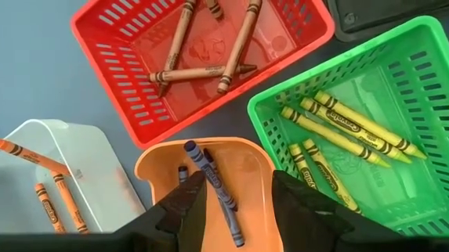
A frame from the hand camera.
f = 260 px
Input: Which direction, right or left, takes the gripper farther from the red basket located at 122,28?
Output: right
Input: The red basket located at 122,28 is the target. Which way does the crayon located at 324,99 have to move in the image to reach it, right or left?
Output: left
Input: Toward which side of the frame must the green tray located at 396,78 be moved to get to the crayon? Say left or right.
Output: left
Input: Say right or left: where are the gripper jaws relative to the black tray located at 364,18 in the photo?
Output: left
